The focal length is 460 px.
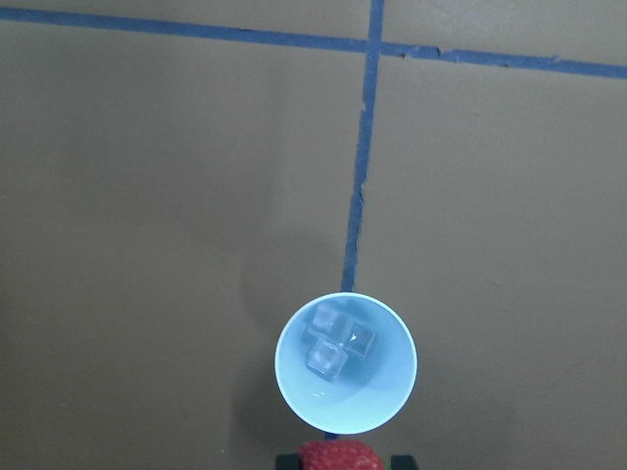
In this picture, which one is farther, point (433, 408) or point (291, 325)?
point (433, 408)

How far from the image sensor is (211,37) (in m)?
0.334

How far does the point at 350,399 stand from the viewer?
287mm

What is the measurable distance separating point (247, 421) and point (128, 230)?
0.535ft

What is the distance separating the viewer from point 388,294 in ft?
1.086

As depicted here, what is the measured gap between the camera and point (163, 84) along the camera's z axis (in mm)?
333

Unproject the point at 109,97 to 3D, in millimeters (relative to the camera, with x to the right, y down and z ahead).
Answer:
(-150, -103, 333)

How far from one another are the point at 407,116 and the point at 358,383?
0.192m

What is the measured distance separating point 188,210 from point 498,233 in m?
0.226

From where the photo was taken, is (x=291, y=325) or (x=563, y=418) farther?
(x=563, y=418)

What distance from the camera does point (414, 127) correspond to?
13.08 inches

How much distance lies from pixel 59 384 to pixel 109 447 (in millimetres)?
59

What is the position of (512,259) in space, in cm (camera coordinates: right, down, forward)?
(14.4, 1.6, 33.1)

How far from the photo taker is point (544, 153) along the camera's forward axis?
13.06 inches

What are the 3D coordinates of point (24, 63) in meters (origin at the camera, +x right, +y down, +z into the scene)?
(-0.213, -0.129, 0.333)

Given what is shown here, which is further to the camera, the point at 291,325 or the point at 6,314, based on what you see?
the point at 6,314

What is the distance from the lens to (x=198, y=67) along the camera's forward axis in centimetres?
33.3

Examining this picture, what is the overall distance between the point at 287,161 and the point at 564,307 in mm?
228

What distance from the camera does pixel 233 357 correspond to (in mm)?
330

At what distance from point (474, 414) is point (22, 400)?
32.8 centimetres

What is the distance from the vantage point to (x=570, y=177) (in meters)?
0.331
